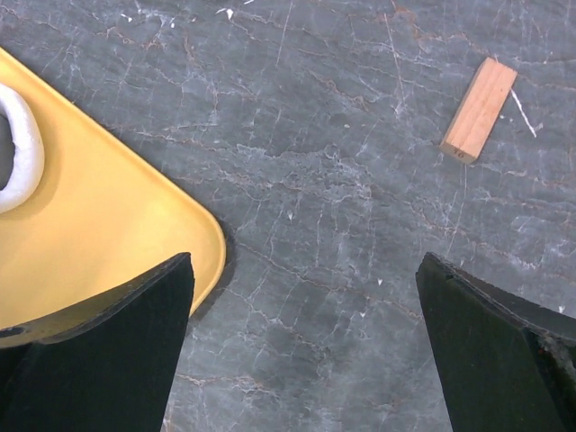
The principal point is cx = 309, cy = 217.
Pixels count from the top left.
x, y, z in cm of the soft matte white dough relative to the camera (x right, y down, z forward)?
(-17.5, -3.9, 23.4)
